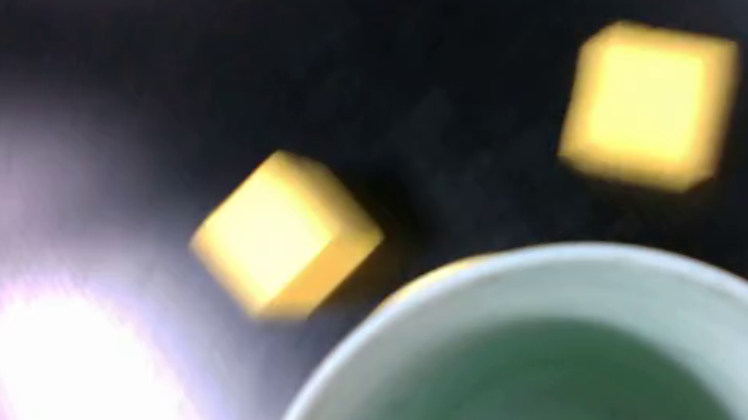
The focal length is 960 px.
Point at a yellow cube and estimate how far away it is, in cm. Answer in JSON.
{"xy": [287, 236], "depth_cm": 31.2}
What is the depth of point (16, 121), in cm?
38.2
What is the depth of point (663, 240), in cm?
32.1
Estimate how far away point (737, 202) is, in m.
0.317
